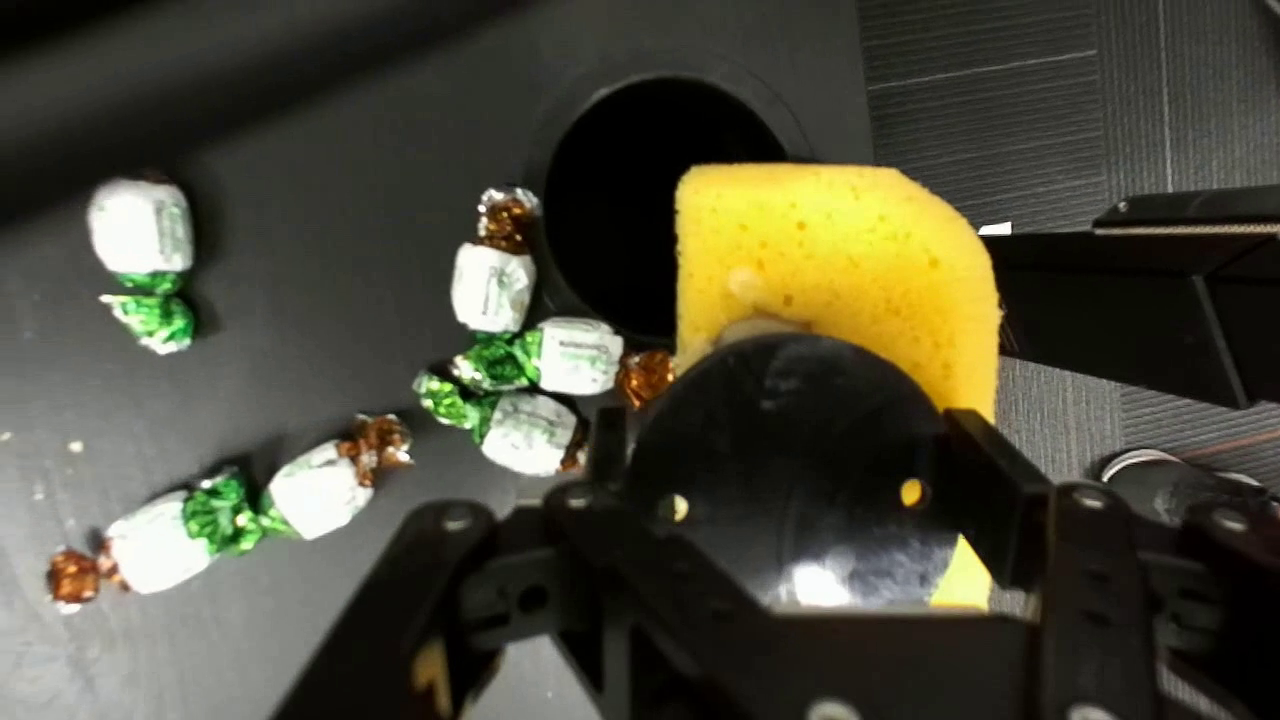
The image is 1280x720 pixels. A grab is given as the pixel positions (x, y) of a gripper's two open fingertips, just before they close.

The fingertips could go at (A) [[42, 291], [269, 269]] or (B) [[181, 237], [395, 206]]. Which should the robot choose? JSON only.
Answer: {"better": "A", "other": "finger_hits_object"}

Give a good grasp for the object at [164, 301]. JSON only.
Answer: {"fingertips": [[60, 264], [245, 262]]}

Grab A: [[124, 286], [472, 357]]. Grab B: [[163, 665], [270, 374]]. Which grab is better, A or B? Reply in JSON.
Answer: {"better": "B", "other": "misses"}

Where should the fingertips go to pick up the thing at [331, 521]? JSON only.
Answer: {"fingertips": [[206, 429], [276, 581]]}

